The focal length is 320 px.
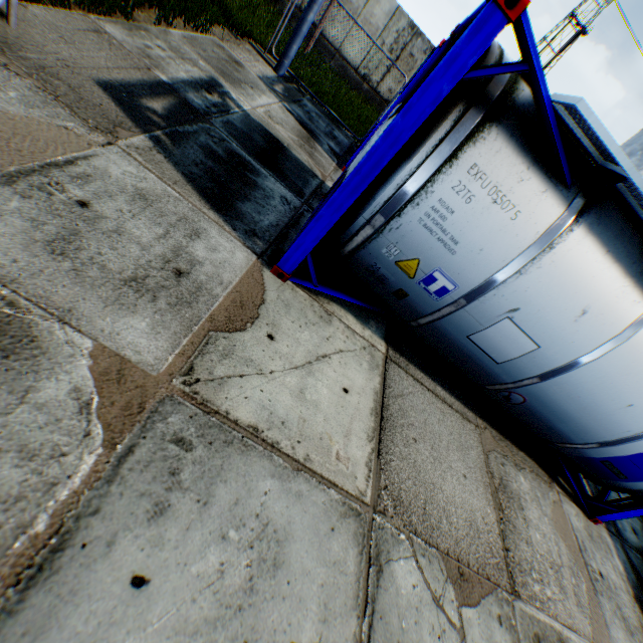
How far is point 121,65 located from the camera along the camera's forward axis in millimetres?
4316

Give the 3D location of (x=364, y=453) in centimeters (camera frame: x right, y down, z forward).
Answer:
(42, 129, 315)

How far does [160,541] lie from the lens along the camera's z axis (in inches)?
71.7

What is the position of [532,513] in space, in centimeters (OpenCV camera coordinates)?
(294, 268, 447)

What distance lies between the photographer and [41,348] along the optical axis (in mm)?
1984

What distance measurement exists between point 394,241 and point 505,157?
3.88 ft

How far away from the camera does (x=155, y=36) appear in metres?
5.49

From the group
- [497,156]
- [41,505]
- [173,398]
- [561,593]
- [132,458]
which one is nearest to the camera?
[41,505]

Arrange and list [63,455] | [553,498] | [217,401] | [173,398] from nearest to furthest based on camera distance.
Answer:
1. [63,455]
2. [173,398]
3. [217,401]
4. [553,498]

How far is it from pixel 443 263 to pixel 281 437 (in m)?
2.34

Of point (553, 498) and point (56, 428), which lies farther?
point (553, 498)

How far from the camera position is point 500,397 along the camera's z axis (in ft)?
15.1

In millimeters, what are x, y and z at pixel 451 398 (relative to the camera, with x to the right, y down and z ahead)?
(1971, 1164, 4871)

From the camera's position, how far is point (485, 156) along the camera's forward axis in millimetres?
2840

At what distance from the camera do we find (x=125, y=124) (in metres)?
3.69

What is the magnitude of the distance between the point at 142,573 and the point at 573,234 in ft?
14.0

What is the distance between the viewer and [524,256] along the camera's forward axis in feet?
10.5

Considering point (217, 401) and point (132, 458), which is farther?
point (217, 401)

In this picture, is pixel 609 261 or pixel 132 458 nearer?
pixel 132 458

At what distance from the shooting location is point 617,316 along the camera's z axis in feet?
11.2

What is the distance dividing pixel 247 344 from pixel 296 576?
180cm

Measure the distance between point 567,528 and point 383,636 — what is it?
13.9 ft

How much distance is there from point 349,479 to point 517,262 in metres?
2.66
